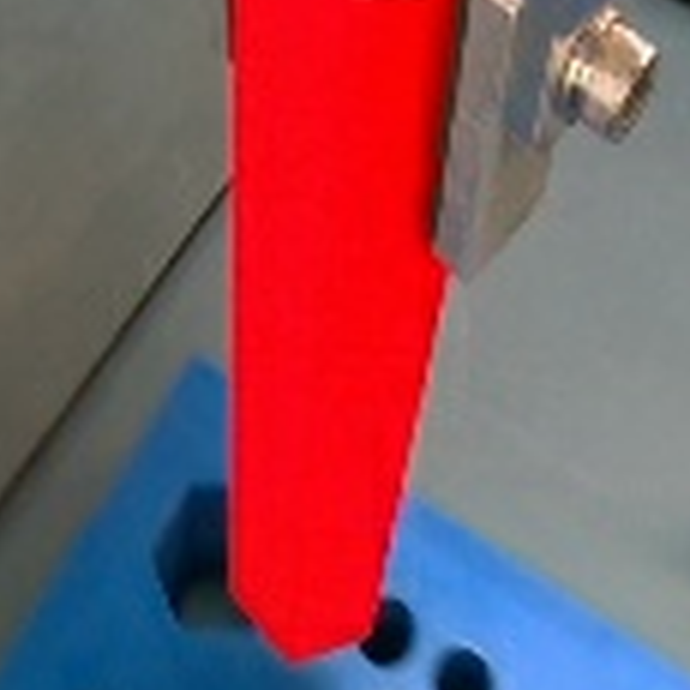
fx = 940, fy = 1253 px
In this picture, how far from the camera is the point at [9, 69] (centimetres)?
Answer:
35.5 cm
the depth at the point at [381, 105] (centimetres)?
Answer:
12.3 cm
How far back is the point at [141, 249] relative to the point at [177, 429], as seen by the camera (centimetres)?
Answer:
7.8 cm
